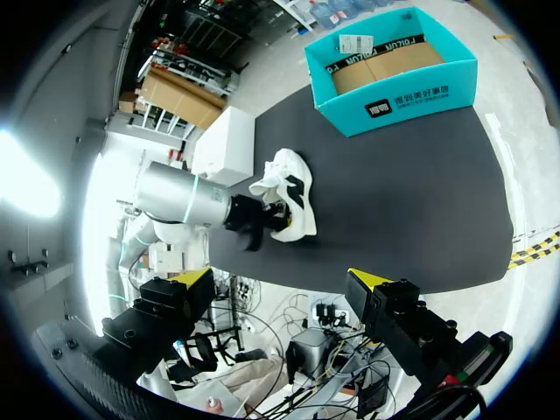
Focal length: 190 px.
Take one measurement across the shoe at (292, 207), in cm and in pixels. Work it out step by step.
Actual span ≈ 22.8 cm
Opposite edges: (270, 162), (306, 235)
Span in the image = √((306 - 270)² + (235 - 162)²) = 81 px
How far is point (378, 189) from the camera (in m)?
0.39
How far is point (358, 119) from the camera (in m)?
0.38
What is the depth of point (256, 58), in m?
2.81
